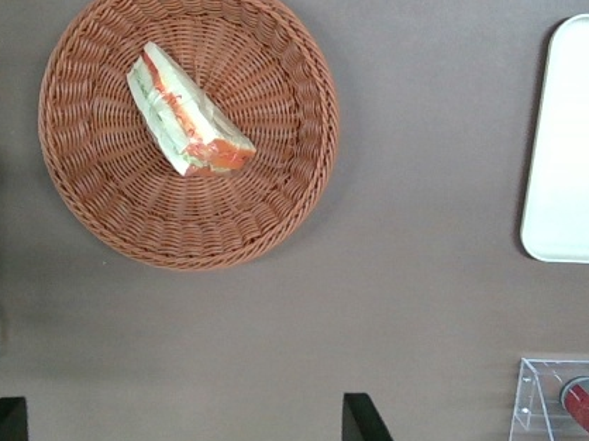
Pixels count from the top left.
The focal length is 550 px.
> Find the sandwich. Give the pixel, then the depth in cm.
(185, 113), 46.8 centimetres
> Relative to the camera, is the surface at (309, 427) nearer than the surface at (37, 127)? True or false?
False.
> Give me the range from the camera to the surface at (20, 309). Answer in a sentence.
The surface at (20, 309) sits about 62.5 centimetres away.
